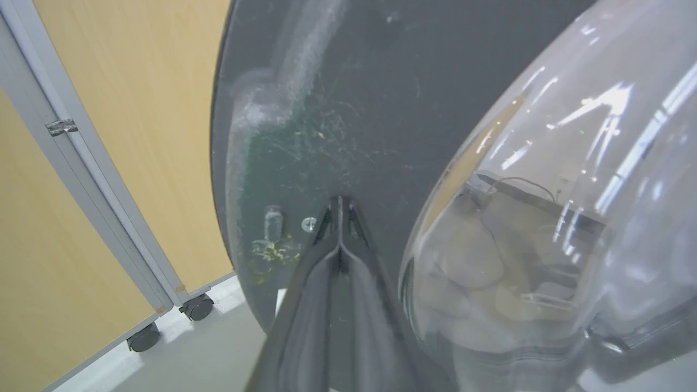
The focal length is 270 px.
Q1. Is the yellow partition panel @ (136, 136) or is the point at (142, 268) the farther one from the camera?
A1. Of the pair the yellow partition panel @ (136, 136) and the point at (142, 268), the one farther out is the point at (142, 268).

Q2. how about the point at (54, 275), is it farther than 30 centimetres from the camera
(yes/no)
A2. yes

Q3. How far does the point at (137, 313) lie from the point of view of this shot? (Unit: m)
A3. From the viewpoint of this photo, the point at (137, 313) is 0.535 metres away.

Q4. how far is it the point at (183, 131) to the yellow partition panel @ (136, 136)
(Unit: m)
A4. The point at (183, 131) and the yellow partition panel @ (136, 136) sit about 0.060 metres from each other.

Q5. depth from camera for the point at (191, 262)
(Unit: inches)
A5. From the viewpoint of this photo, the point at (191, 262) is 21.6 inches away.

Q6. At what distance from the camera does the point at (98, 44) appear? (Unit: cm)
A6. Relative to the camera, the point at (98, 44) sits at a depth of 29.6 centimetres.

